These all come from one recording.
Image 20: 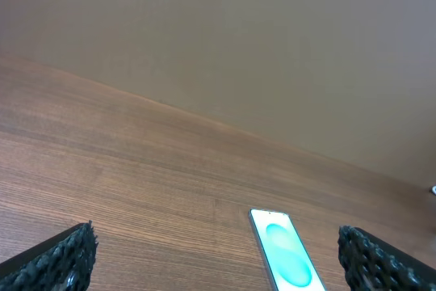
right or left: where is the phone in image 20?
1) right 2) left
1
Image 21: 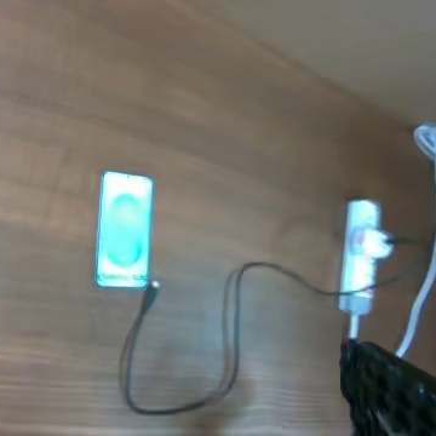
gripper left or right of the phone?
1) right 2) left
1
